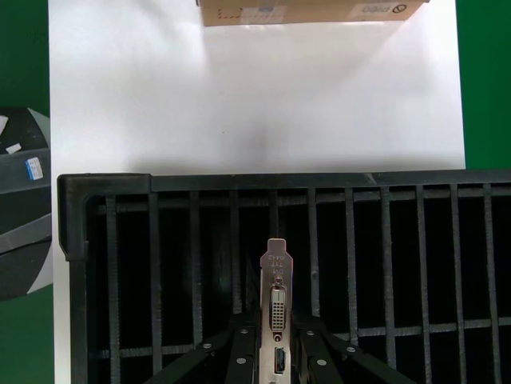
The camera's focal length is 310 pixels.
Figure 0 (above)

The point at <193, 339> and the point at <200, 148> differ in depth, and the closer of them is the point at <193, 339>.
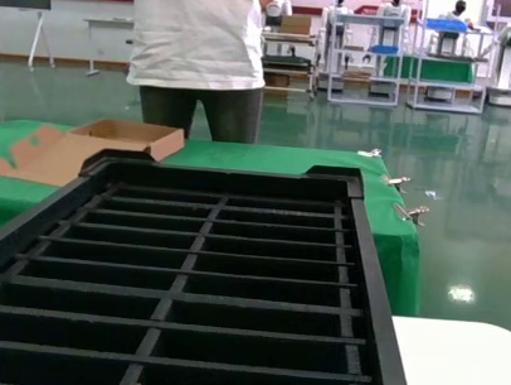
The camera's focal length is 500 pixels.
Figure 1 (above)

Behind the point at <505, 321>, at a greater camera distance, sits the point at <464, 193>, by one hundred thirty-five centimetres.
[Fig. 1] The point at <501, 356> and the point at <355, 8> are six hundred fifty-seven centimetres apart.
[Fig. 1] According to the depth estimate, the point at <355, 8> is six hundred forty-three centimetres from the camera.
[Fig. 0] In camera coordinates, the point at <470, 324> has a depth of thirty-three centimetres.
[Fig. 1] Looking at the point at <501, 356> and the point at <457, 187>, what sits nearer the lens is the point at <501, 356>.
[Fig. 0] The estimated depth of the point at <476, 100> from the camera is forty-nine centimetres.
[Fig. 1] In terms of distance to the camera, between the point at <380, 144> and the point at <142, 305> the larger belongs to the point at <380, 144>.
